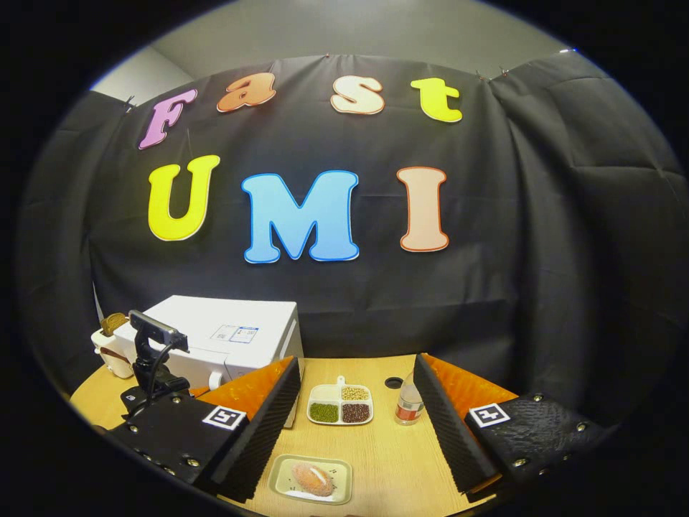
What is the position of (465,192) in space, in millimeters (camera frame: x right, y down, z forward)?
(394, -251, 649)

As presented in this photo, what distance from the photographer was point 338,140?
0.62m

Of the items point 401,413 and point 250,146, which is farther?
point 250,146

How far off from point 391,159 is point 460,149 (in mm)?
267

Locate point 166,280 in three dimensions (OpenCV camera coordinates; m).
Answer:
(-0.622, 0.081, 0.616)

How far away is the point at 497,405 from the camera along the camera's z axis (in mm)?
60

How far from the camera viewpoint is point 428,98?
0.62 metres

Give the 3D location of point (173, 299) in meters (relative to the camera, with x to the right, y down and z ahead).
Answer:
(-0.507, 0.131, 0.525)

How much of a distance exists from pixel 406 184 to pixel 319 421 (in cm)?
76.1

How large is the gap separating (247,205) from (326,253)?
28.7 centimetres

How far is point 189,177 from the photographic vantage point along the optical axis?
585 millimetres

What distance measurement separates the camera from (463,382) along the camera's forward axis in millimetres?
95

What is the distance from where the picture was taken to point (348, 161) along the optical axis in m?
0.63

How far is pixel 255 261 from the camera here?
0.64m

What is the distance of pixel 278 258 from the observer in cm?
64.4

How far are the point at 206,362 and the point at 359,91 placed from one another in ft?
3.20

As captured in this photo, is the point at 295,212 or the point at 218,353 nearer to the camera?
the point at 218,353

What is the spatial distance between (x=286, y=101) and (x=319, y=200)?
446 mm

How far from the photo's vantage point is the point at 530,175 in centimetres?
56.6

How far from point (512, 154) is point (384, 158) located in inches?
20.83

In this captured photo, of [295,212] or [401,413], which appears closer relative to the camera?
[401,413]
